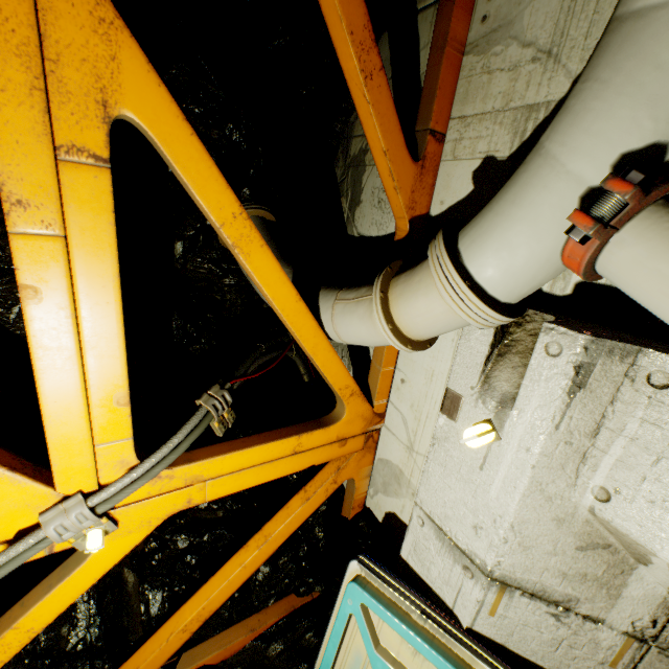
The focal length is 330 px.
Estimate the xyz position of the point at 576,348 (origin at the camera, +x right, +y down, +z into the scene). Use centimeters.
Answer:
(112, 7, 155)

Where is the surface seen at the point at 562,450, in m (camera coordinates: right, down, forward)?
(1.15, 0.58, 1.68)

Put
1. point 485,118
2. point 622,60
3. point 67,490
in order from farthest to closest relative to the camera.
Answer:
point 485,118 → point 67,490 → point 622,60

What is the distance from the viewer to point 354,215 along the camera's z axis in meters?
3.54

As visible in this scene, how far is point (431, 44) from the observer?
93.3 inches

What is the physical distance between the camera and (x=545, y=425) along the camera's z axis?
66.5 inches

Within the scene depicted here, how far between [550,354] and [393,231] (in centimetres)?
185

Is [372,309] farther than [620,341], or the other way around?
[372,309]

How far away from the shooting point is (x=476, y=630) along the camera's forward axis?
218cm

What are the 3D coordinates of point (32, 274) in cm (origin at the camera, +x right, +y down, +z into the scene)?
(-139, -28, 155)

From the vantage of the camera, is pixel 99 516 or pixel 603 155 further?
pixel 99 516

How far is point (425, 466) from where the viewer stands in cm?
239

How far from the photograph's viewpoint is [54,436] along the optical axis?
183cm

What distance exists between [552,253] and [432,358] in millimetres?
1470

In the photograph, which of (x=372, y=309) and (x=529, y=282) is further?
(x=372, y=309)

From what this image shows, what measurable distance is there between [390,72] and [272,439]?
10.9 ft

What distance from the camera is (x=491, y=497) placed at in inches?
77.5

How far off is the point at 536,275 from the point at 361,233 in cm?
218

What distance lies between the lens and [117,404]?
6.39 ft

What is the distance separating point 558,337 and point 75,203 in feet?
7.71

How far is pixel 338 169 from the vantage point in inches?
146

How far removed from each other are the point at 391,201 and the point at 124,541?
312 centimetres

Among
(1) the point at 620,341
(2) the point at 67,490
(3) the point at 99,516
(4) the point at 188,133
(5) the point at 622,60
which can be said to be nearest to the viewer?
(5) the point at 622,60
